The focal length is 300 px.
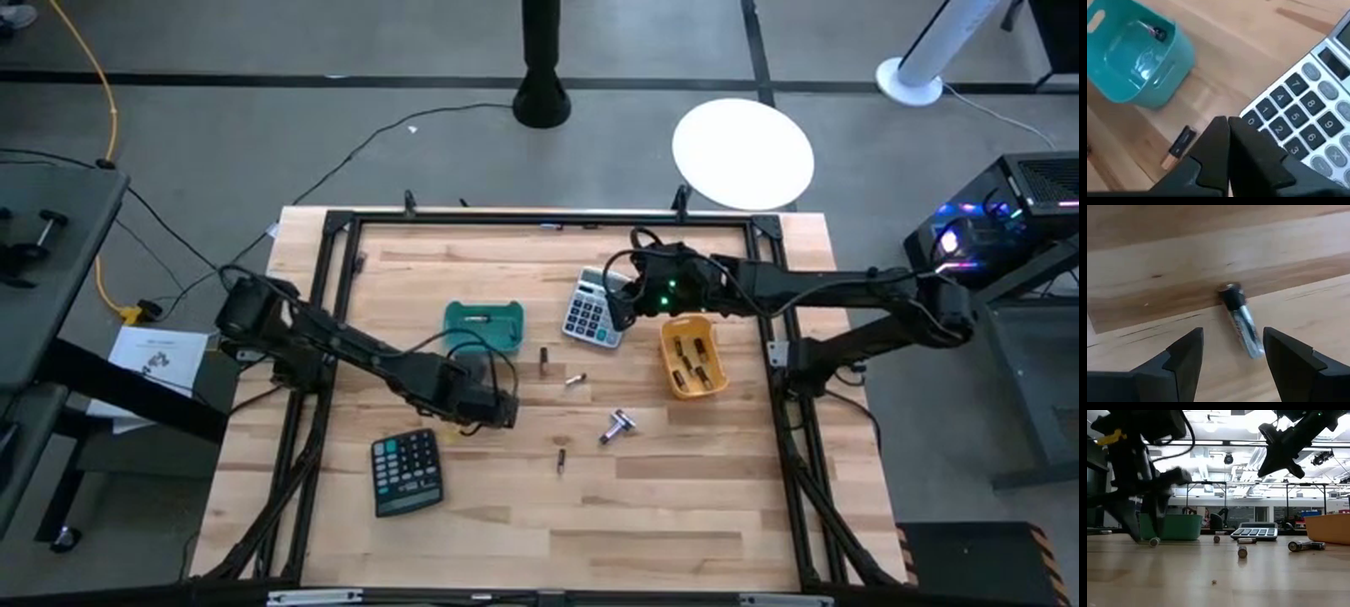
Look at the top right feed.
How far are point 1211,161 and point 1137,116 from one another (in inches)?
11.42

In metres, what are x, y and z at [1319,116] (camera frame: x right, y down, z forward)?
(0.079, 0.013, 0.240)

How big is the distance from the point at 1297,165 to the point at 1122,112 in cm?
31.8

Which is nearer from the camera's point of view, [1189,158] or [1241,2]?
[1189,158]

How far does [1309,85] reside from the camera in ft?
0.817

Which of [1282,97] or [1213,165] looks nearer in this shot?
[1213,165]

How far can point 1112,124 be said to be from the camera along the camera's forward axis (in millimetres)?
358

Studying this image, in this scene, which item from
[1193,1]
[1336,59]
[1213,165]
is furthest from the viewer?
[1193,1]

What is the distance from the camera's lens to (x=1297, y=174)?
0.066 meters

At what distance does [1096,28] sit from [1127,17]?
4.2 centimetres

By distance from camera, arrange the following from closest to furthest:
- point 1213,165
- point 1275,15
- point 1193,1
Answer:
point 1213,165
point 1275,15
point 1193,1

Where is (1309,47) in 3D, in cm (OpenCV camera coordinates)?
(8.6, -4.9, 28.5)

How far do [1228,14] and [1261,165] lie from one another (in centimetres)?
28.8

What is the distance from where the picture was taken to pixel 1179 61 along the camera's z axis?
0.988 ft

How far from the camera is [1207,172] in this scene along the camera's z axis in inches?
2.59

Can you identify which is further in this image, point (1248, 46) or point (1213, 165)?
point (1248, 46)

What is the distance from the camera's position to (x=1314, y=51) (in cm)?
25.1

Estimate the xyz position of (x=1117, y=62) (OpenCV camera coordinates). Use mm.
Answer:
(-134, -47, 385)

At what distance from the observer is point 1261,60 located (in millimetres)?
301

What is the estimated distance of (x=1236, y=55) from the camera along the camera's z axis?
31.6 cm

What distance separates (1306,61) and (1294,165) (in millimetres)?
197

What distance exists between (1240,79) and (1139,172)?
0.148 metres

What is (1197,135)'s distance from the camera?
1.009 ft
